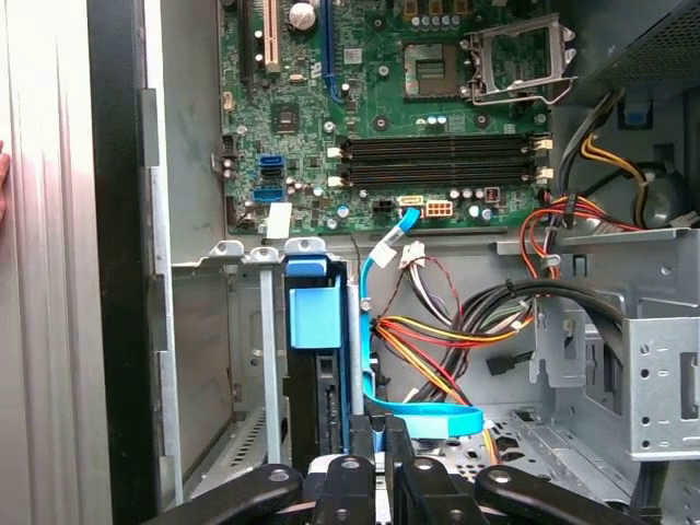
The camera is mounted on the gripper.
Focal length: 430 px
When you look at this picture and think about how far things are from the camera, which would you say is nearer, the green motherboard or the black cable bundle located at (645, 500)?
The black cable bundle
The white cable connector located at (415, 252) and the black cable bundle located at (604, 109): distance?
About 168 mm
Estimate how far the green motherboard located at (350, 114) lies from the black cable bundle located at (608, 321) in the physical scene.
About 222 mm
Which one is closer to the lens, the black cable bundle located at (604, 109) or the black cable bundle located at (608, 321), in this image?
The black cable bundle located at (608, 321)
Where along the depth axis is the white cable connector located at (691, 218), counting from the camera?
About 315 mm
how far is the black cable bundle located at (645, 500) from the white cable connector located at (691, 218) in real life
About 218 mm
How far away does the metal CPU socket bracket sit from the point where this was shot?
About 319 mm
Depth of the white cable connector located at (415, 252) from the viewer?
About 328 mm
